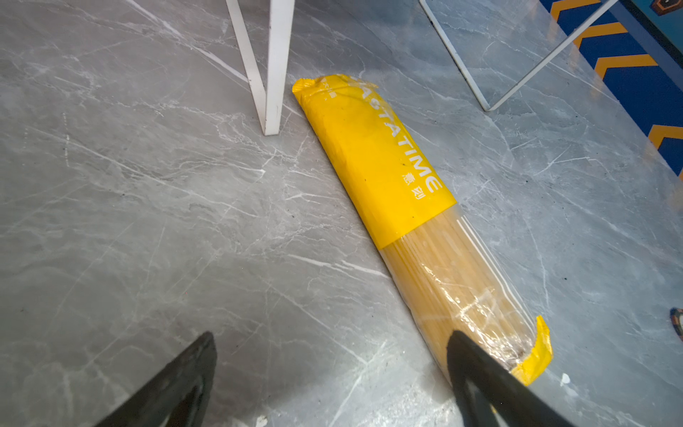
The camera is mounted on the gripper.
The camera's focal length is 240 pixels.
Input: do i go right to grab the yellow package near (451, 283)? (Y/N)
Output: Y
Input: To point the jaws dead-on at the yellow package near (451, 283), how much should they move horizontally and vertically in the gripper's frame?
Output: 0.082 meters right, then 0.032 meters down
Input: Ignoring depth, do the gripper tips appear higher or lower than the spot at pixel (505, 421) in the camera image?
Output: higher
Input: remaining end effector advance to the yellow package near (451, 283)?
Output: 0.066 meters
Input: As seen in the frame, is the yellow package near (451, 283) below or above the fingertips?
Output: above
